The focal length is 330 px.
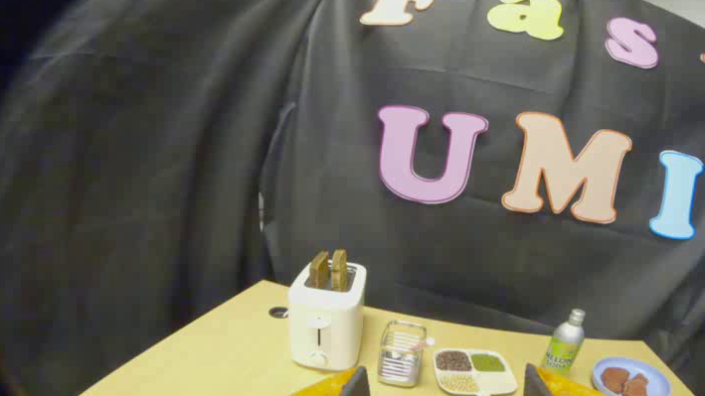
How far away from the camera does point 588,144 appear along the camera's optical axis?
2.332 feet

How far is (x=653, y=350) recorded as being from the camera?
1.856 ft

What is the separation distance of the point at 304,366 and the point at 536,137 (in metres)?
0.83

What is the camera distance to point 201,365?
1.550 feet

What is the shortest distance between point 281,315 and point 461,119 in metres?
0.73

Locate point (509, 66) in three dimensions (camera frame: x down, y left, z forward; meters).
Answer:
(-0.457, -0.410, 0.797)

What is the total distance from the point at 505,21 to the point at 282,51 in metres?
0.69

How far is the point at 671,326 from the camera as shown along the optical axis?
55.9cm

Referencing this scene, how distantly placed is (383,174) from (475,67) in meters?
0.45

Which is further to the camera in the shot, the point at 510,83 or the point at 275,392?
the point at 510,83

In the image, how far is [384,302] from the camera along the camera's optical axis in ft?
2.96

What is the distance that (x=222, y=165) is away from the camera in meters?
0.85

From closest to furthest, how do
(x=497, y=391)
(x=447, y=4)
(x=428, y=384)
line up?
(x=497, y=391) → (x=428, y=384) → (x=447, y=4)

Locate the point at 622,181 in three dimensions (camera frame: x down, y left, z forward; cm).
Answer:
(-8.6, -72.5, 67.2)

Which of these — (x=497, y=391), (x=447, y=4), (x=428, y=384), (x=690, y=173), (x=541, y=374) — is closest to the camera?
(x=541, y=374)

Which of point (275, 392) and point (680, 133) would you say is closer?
point (275, 392)

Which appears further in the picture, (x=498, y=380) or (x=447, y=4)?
(x=447, y=4)

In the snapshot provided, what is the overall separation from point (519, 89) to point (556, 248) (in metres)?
0.53

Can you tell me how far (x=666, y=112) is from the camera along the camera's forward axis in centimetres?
61.9

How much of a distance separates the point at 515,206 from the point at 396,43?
26.98 inches

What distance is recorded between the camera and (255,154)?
91.1cm

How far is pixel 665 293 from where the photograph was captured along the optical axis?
573 mm

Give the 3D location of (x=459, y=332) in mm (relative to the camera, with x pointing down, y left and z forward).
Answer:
(349, -228, 643)
